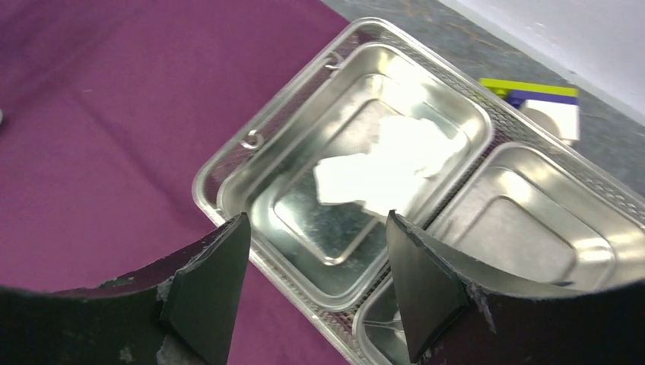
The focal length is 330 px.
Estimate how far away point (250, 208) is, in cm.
33.7
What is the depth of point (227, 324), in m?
0.114
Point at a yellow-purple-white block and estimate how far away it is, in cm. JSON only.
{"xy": [544, 103], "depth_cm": 32.9}
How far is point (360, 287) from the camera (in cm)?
27.8
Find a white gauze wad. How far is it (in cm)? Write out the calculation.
Pixel: (388, 163)
Edges: (337, 204), (442, 132)
Span in the image = sqrt((442 - 337)^2 + (204 - 132)^2) = 127 px
Actual span: about 13.4 cm
Distance = focal length * actual span / span in the image = 330 * 13.4 / 127 = 34.8 cm
